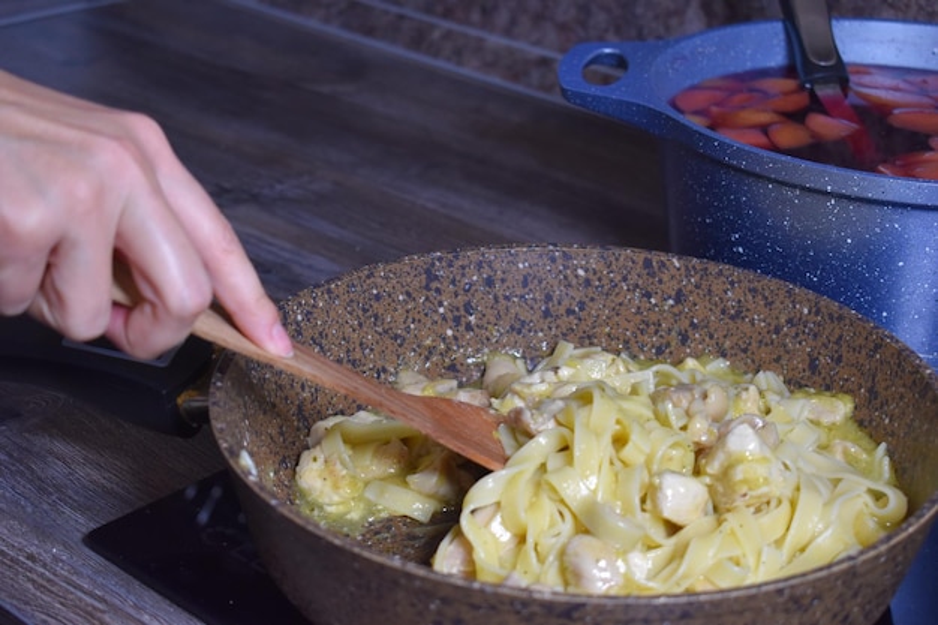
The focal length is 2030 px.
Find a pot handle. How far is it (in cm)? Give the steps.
Position in the image: (625, 89)
Edges: (565, 54), (685, 122)
Apparent size = √((685 − 565)² + (122 − 54)²) = 138 px
Real size ≈ 6.0 cm
Depth = focal length × real size / apparent size = 2030 × 6.0 / 138 = 88.3 cm
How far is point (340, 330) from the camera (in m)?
0.815
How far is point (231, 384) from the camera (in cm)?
72.6
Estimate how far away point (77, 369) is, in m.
0.826
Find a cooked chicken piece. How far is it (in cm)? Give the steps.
Position in the image: (743, 468)
Edges: (721, 432), (766, 501)
Apparent size = √((766 − 721)² + (501 − 432)²) = 82 px
Real size ≈ 2.9 cm
Depth = focal length × real size / apparent size = 2030 × 2.9 / 82 = 71.8 cm
